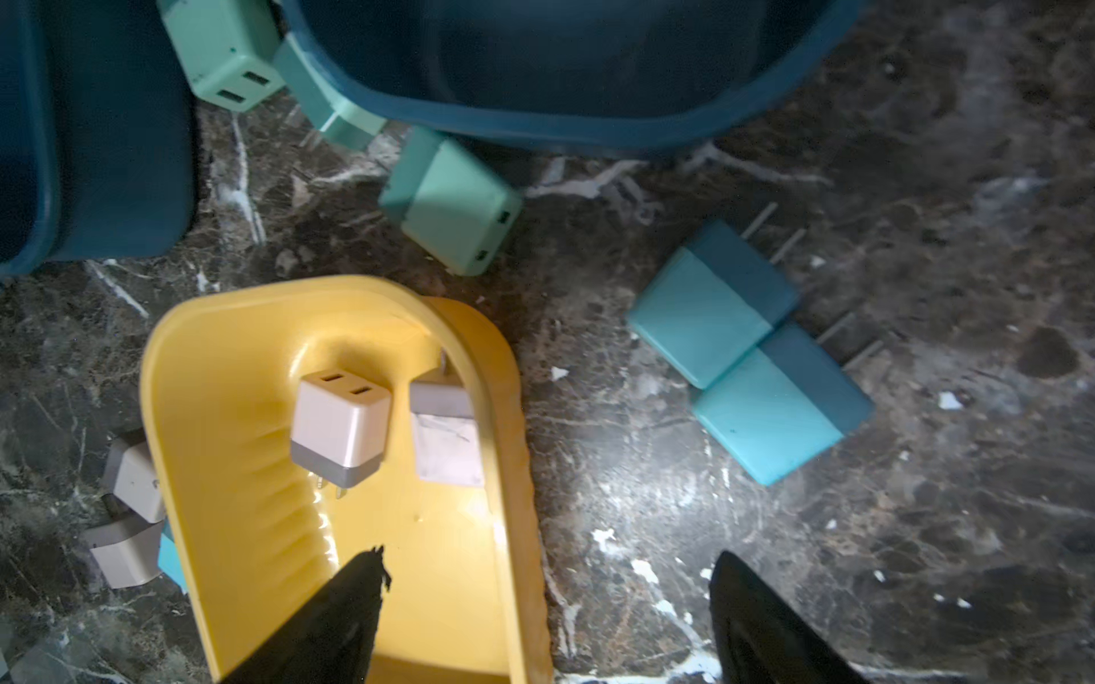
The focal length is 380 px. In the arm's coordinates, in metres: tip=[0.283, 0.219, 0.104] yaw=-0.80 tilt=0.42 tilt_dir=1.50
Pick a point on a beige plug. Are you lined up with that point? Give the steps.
Beige plug: pixel (344, 407)
Where the gripper would land: (600, 432)
Error right in the image ≈ -0.118 m
Error up in the image ≈ 0.010 m
Image right, in the arm's axes = (cos(yaw), sin(yaw)) = (cos(-0.80), sin(-0.80)) = (0.697, -0.717)
Image up, in the arm's axes = (-sin(yaw), cos(yaw)) = (0.717, 0.697)
Move = error right · image right + error up · image up = -0.118 · (0.697, -0.717) + 0.010 · (0.717, 0.697) = (-0.075, 0.092) m
Target = tip + move = (0.283, 0.219) + (-0.075, 0.092) = (0.208, 0.311) m
Length of the move = √((-0.075)² + 0.092²) = 0.119 m
Lined up (within 0.02 m)? 0.119 ≥ 0.02, so no
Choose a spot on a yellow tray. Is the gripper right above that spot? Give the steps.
Yellow tray: pixel (268, 533)
Where the gripper would land: (600, 432)
Error right in the image ≈ -0.168 m
Error up in the image ≈ -0.057 m
Image right, in the arm's axes = (cos(yaw), sin(yaw)) = (cos(-0.80), sin(-0.80)) = (0.697, -0.717)
Image up, in the arm's axes = (-sin(yaw), cos(yaw)) = (0.717, 0.697)
Move = error right · image right + error up · image up = -0.168 · (0.697, -0.717) + (-0.057) · (0.717, 0.697) = (-0.158, 0.081) m
Target = tip + move = (0.283, 0.219) + (-0.158, 0.081) = (0.125, 0.300) m
Length of the move = √((-0.158)² + 0.081²) = 0.178 m
Lined up (within 0.02 m)? 0.178 ≥ 0.02, so no
